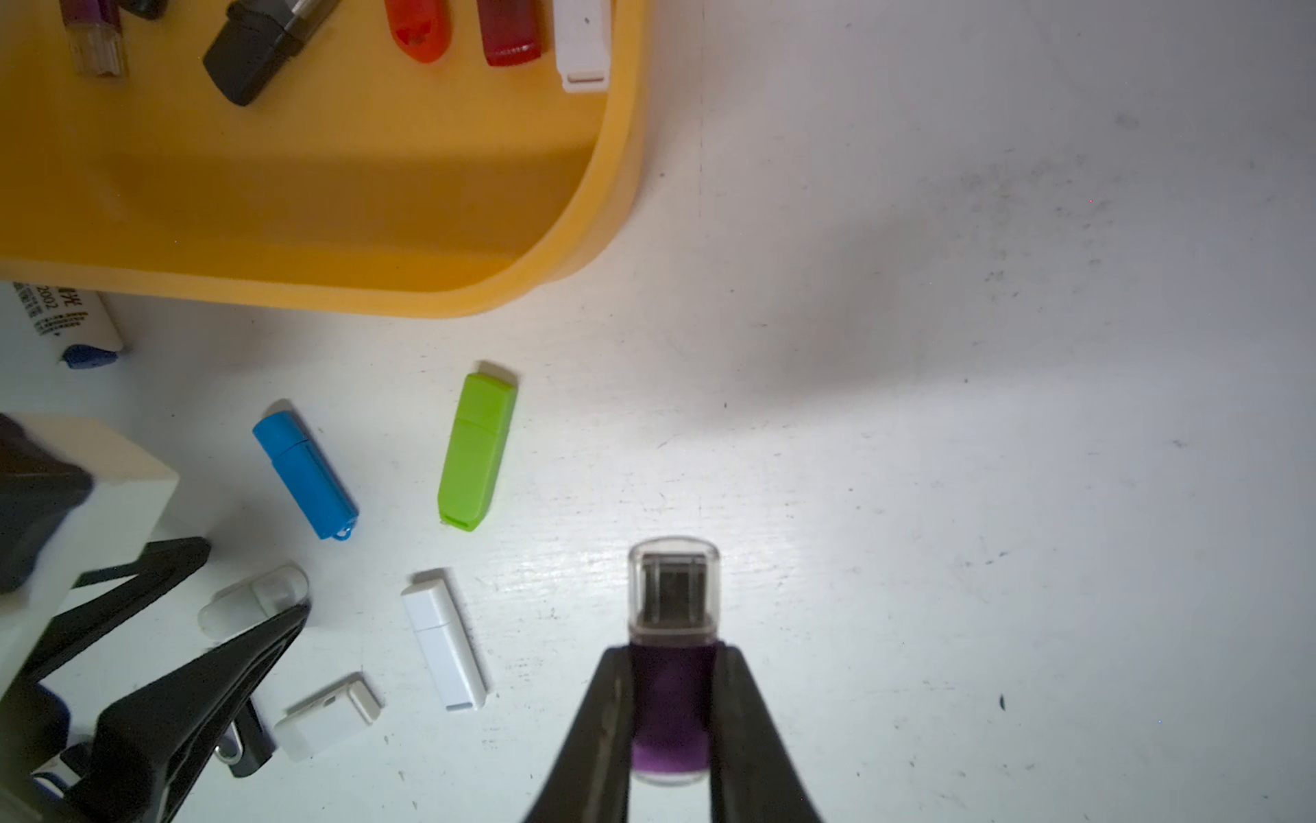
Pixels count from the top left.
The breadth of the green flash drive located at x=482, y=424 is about 20mm.
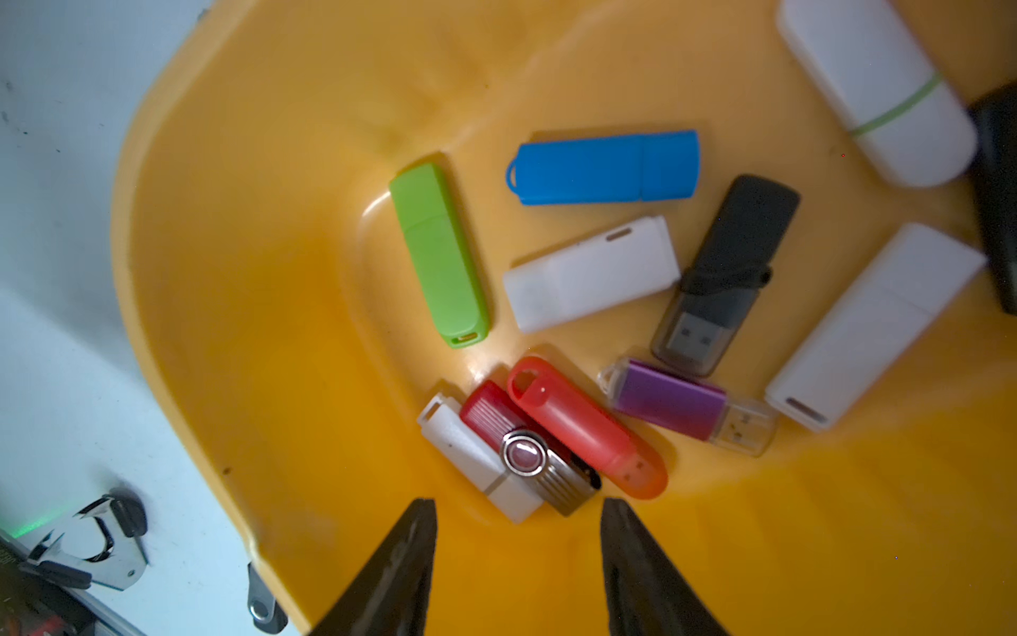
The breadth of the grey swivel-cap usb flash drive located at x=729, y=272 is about 20mm.
